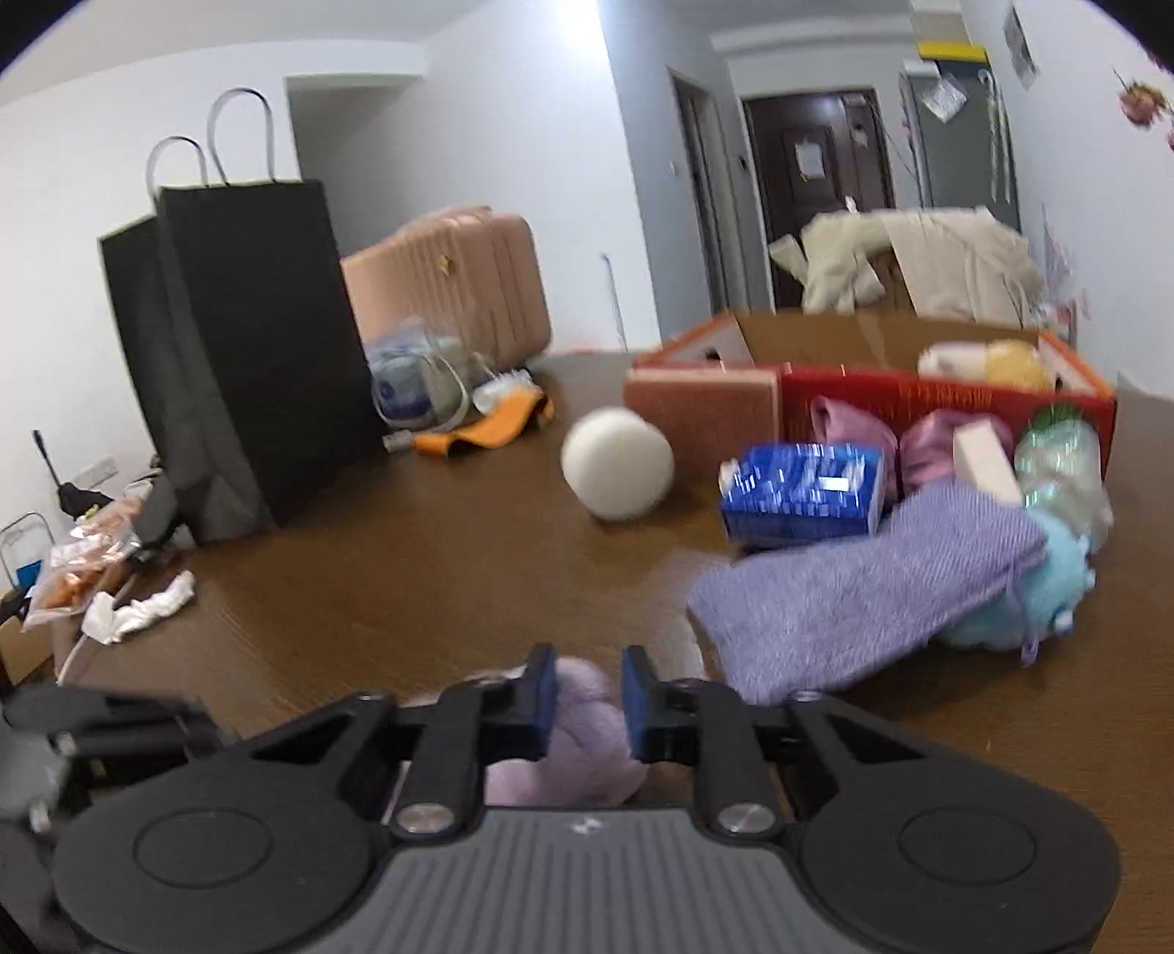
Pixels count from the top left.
Which of the white sponge ball or the blue tissue packet located at (804, 489) does not have the other one to its right, from the camera's view?
the blue tissue packet
If this photo were rotated a quarter turn clockwise, would the blue tissue packet located at (804, 489) end up below or above the white sponge ball?
below
After spinning the image half a turn, is the purple knitted cloth located at (866, 595) on the left-hand side?
yes
